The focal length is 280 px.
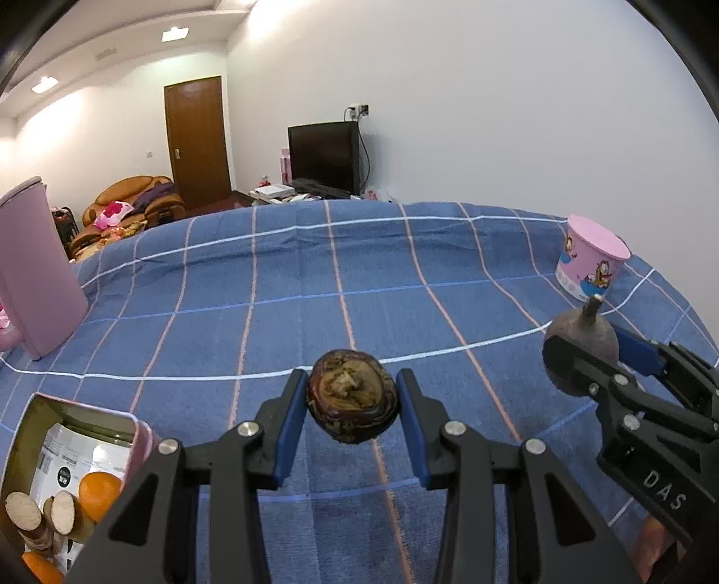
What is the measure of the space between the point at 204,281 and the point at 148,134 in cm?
417.2

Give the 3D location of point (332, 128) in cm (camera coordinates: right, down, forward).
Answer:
(-11.4, -104.7, 136.0)

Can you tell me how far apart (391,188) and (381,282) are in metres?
1.321

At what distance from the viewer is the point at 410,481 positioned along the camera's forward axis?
0.416 feet

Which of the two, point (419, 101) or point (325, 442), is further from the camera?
point (419, 101)

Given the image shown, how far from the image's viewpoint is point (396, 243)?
303 mm

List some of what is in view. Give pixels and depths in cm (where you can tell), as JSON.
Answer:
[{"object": "dried brown calyx", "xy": [352, 401], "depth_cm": 10.1}, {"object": "blue checked cloth", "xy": [315, 288], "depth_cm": 27.6}, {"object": "pink tin", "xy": [86, 411]}]

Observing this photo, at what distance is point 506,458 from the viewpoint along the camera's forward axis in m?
0.064

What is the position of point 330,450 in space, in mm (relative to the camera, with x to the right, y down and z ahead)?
(-12, 83, 144)

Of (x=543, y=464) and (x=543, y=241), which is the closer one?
(x=543, y=464)

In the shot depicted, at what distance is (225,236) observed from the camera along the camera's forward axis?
293 millimetres

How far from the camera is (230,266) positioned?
28.6 centimetres

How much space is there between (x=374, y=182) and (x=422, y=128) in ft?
1.585

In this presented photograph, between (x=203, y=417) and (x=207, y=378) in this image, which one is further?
(x=207, y=378)

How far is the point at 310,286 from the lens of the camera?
27.7 centimetres

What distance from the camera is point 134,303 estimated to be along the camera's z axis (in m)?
0.256

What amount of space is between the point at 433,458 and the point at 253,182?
370.4 centimetres

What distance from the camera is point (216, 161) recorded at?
3397 mm
